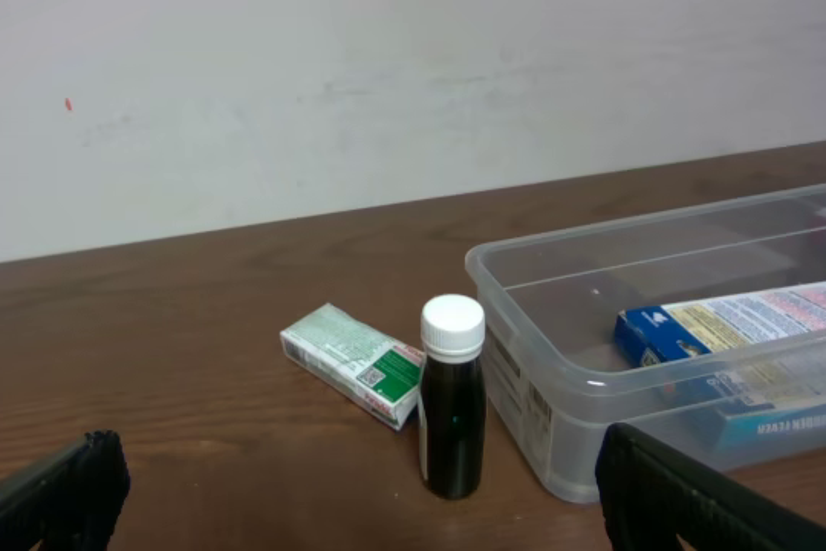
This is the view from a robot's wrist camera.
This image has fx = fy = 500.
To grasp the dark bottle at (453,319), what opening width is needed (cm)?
I'd estimate 3.2 centimeters.
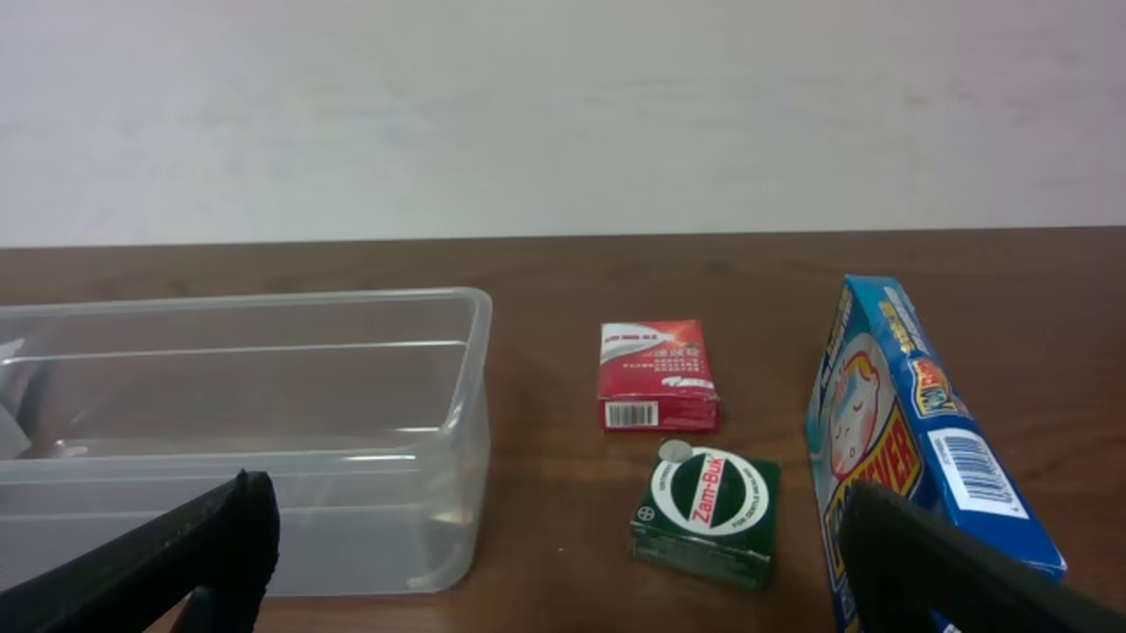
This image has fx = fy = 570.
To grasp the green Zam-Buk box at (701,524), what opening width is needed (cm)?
I'd estimate 5.9 centimeters.
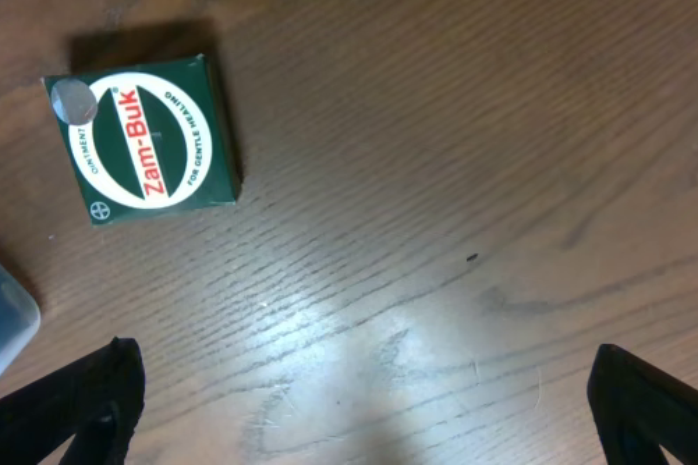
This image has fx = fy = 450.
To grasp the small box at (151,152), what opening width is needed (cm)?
I'd estimate 6.3 centimeters.
